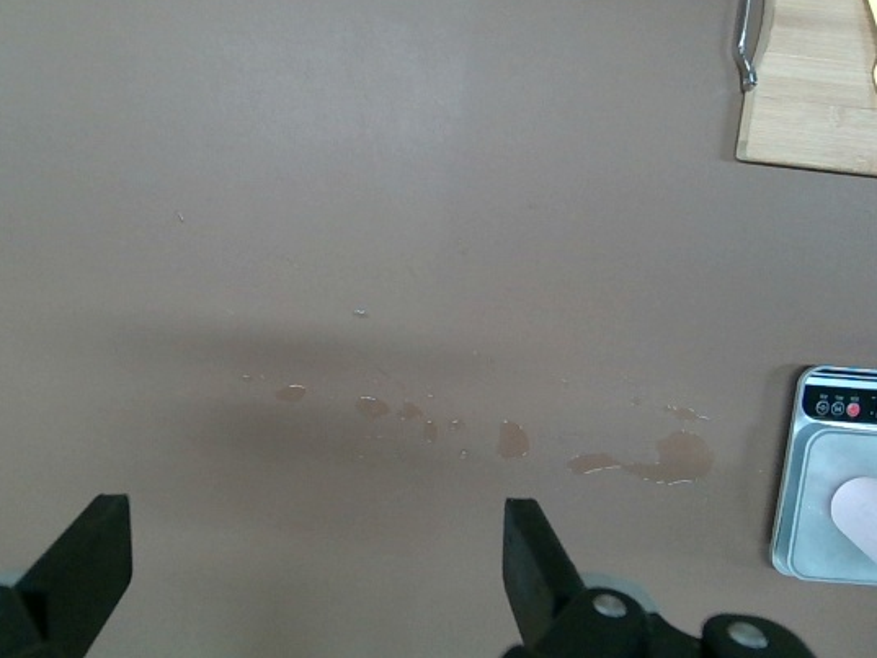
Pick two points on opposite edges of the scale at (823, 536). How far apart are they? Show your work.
Real size ~ 19.6 cm
Edge pixels: (823, 366), (823, 580)
Size in pixels = 580 - 366 = 214 px
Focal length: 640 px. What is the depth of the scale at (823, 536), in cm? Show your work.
Distance from the camera = focal length * real size / size in pixels = 640 * 19.6 / 214 = 58.6 cm
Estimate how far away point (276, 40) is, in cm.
53.7
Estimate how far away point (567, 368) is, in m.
0.58
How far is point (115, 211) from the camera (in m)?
0.55
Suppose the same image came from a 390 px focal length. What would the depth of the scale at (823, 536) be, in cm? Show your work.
Distance from the camera = focal length * real size / size in pixels = 390 * 19.6 / 214 = 35.7 cm
